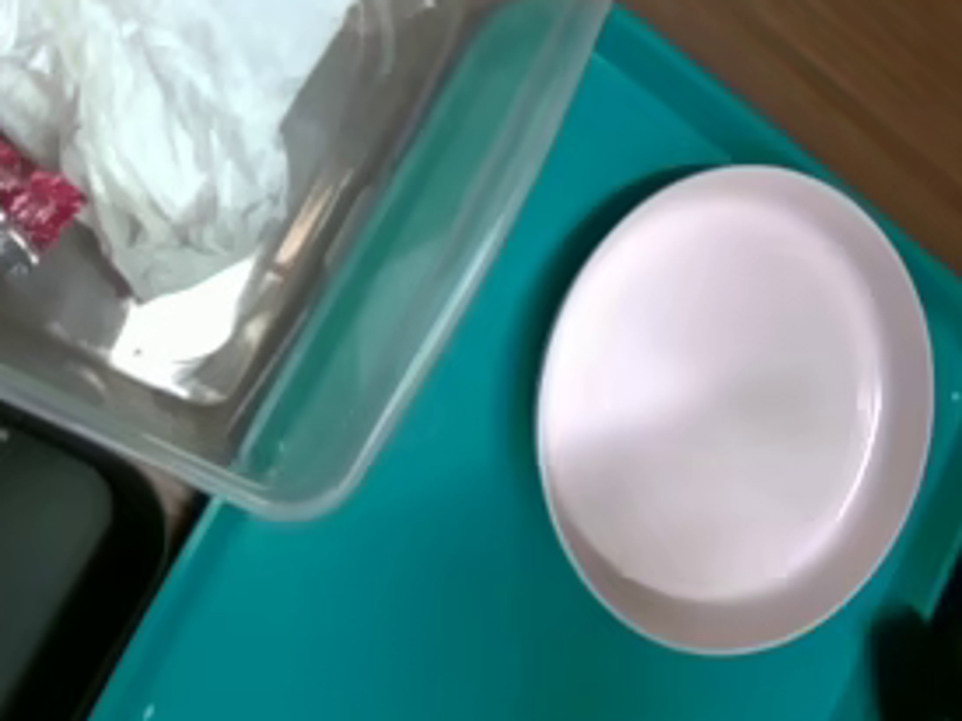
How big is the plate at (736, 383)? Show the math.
Real span ≈ 18.8 cm
Edges: (736, 169), (736, 652)
Span in pixels = 652 − 169 = 483 px
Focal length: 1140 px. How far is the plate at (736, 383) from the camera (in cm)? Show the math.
Depth = focal length × real span ÷ span in pixels = 1140 × 18.8 ÷ 483 = 44.4 cm
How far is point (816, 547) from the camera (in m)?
0.47
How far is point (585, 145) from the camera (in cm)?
42.1
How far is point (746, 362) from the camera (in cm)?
45.1
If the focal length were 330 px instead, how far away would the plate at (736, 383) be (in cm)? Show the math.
Depth = focal length × real span ÷ span in pixels = 330 × 18.8 ÷ 483 = 12.8 cm
